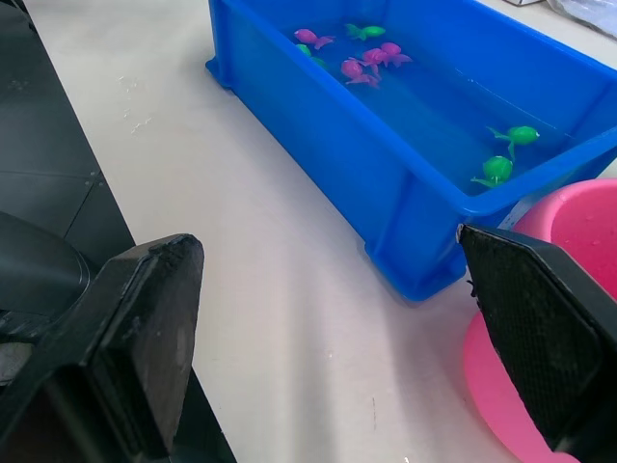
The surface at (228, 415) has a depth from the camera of 17 centimetres.
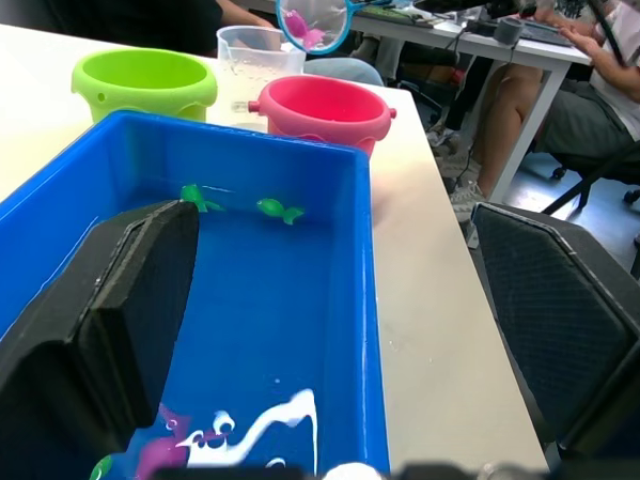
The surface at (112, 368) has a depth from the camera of 6 centimetres.
